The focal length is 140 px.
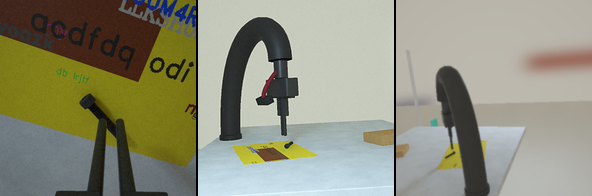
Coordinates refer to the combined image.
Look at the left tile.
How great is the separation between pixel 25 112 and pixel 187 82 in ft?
0.59

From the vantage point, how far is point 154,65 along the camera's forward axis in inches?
5.39

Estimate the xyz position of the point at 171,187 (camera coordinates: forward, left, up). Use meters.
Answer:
(0.192, -0.103, -0.126)

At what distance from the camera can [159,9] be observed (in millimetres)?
120

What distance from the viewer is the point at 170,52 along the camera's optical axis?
131mm

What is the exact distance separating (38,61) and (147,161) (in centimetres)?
17.5

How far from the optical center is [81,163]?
0.19 metres

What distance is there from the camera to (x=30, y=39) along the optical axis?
0.14 m

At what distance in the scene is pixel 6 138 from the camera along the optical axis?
18.3 centimetres

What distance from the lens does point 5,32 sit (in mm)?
139

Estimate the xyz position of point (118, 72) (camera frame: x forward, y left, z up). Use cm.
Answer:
(14.2, -2.2, 2.6)

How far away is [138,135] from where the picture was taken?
0.544 ft

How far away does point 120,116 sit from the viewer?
0.523 feet

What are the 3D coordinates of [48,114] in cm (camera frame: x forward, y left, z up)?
(16.6, 5.6, -1.9)
